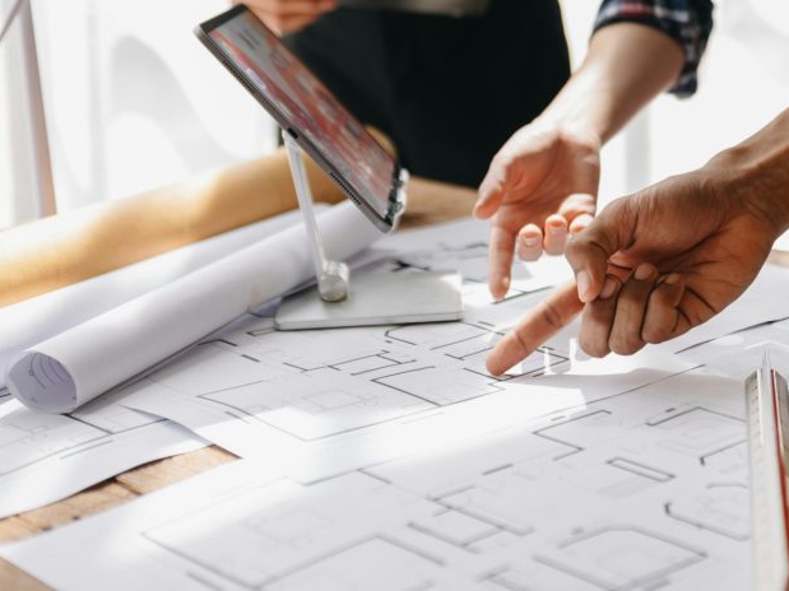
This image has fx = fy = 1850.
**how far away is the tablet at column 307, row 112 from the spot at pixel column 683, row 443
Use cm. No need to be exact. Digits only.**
52

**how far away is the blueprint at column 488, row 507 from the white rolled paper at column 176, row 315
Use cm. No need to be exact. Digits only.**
40

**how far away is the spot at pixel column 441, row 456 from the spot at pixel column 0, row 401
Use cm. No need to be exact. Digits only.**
39

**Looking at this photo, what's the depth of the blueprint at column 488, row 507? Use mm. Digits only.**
1317

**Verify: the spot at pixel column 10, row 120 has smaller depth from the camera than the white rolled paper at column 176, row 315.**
nope

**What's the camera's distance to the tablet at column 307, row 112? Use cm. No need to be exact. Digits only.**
172

